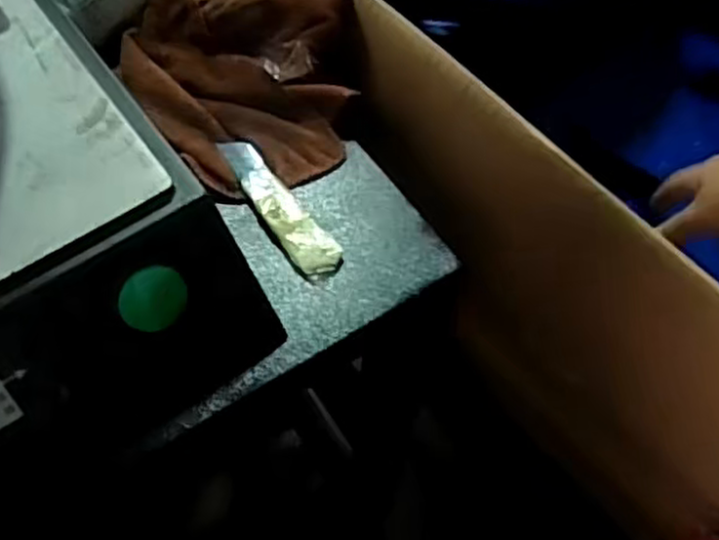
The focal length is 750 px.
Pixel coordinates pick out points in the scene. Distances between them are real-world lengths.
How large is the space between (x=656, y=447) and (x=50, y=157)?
0.367 metres

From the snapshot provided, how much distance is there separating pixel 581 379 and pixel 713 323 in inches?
4.25

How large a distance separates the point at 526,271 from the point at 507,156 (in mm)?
74

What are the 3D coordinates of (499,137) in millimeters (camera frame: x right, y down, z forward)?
(77, -73, 421)

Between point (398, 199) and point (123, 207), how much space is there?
0.567 ft

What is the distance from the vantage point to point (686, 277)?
368 mm

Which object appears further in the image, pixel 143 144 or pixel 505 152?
pixel 505 152

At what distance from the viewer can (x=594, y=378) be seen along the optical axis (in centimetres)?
45.3

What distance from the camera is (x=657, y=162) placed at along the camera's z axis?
2.019ft

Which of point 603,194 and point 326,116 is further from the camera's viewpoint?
point 326,116

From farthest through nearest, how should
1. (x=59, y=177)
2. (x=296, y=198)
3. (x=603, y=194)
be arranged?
(x=296, y=198) → (x=603, y=194) → (x=59, y=177)

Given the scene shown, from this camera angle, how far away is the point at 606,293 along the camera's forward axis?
412 millimetres

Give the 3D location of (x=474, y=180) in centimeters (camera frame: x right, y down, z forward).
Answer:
(6.7, -5.2, 44.7)

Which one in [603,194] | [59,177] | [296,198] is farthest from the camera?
[296,198]

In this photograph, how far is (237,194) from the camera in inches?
17.28

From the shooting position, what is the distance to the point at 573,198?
40.0 cm

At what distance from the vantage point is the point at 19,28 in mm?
381

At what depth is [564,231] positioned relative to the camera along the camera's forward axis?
41.6cm

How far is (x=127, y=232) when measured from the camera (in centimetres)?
32.7

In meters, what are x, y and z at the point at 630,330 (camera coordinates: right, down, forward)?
(0.143, 0.032, 0.410)

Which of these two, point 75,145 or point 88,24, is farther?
point 88,24

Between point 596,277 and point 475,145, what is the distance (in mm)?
99

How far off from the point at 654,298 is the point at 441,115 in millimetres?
154
